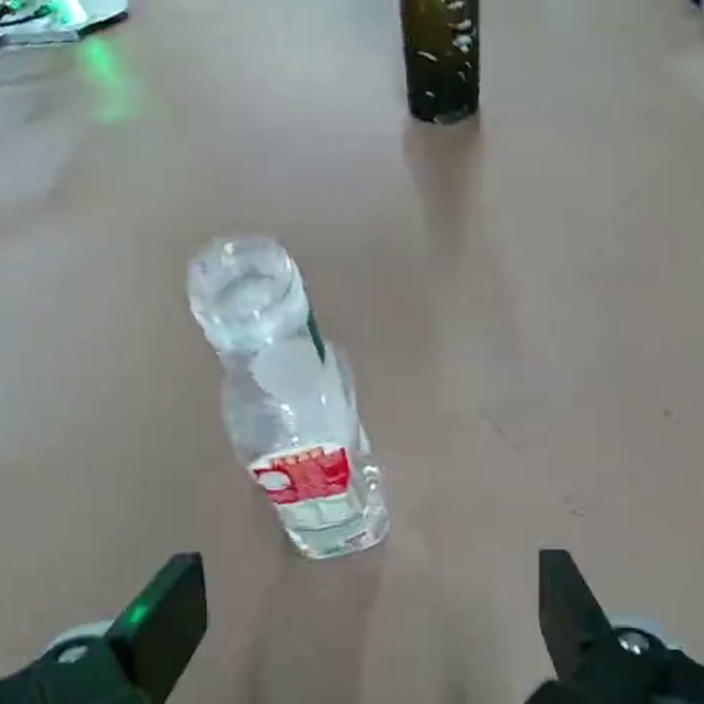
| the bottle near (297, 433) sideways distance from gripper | Left 1.5 in |
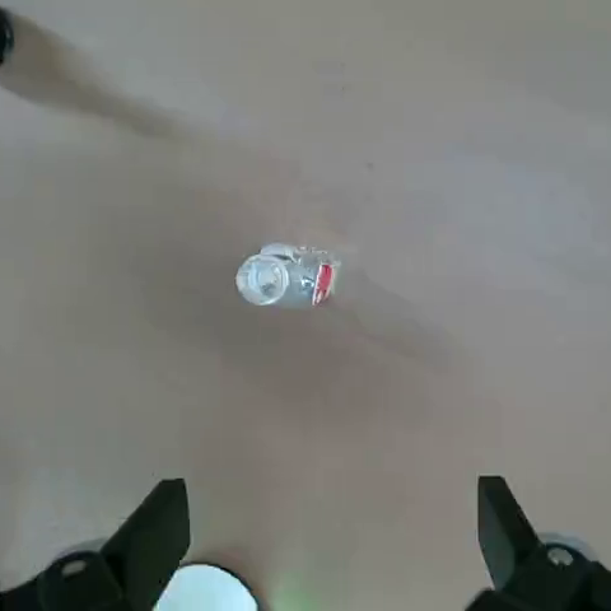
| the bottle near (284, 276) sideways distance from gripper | Left 2.3 in |
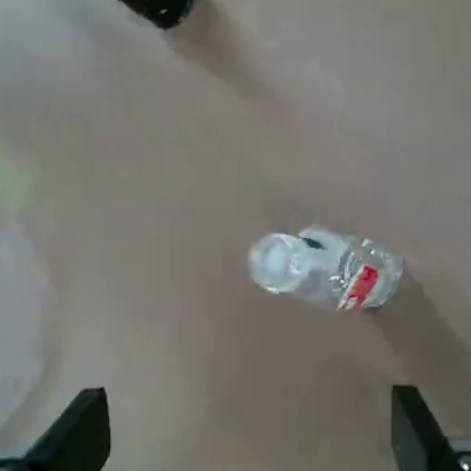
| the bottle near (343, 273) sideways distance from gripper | Right 2.2 in |
